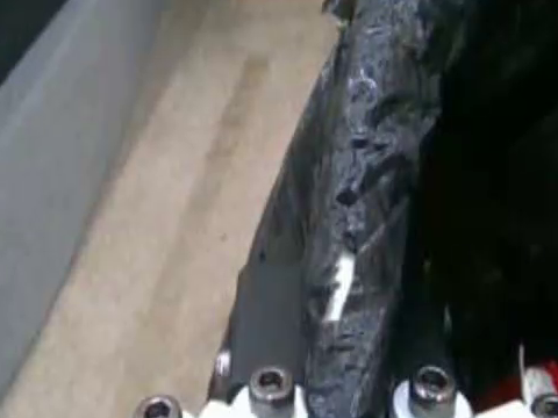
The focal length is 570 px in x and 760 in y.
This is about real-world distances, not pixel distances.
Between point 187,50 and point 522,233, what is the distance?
898 mm

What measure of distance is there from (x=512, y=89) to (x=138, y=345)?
1.763ft

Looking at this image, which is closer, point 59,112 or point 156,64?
point 59,112

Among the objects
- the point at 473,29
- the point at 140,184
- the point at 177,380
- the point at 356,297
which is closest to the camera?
the point at 356,297

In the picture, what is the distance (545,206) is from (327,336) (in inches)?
5.69

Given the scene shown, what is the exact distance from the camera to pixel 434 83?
11.3 cm

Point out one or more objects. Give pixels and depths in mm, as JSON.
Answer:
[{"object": "crinkly black bag", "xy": [370, 167], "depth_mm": 101}]

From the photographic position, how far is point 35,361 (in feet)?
2.11

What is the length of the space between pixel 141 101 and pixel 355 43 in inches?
34.83

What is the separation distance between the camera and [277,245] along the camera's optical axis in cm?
12.1

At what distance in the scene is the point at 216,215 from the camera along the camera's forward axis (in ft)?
2.49

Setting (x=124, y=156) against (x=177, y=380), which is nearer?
(x=177, y=380)

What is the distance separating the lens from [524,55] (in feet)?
0.54

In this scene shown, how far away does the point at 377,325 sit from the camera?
0.09 metres

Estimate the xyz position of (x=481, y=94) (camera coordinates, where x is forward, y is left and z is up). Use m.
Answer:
(0.169, -0.059, 0.025)

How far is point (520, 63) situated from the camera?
16.7cm

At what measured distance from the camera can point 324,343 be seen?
0.301 feet

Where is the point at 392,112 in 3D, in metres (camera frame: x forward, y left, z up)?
(0.105, -0.021, 0.013)
